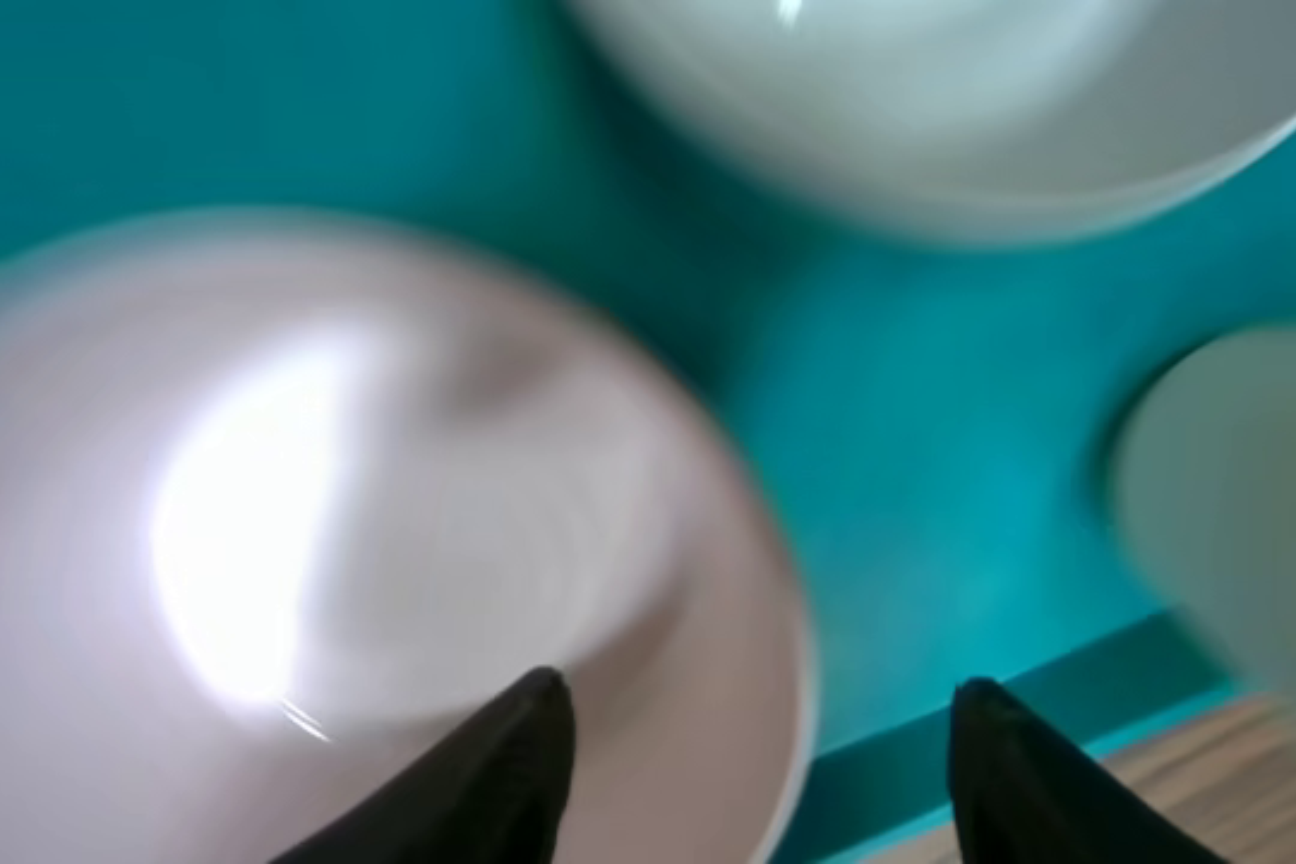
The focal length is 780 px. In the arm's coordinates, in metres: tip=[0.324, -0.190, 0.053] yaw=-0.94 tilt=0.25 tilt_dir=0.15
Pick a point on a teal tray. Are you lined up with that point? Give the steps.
Teal tray: pixel (920, 375)
Where the gripper would land: (730, 568)
Offset right in the image ~ 0.035 m
Offset up in the image ~ 0.033 m
Image right, in the arm's axes = (cos(yaw), sin(yaw)) = (cos(-0.94), sin(-0.94)) = (0.590, -0.808)
Image up, in the arm's axes = (-sin(yaw), cos(yaw)) = (0.808, 0.590)
Move = offset right * image right + offset up * image up = 0.035 * (0.590, -0.808) + 0.033 * (0.808, 0.590) = (0.047, -0.009) m
Target = tip + move = (0.324, -0.190) + (0.047, -0.009) = (0.371, -0.199) m
Distance to move = sqrt(0.047**2 + (-0.009)**2) = 0.048 m
Lined up (within 0.02 m)? 0.048 >= 0.02, so no
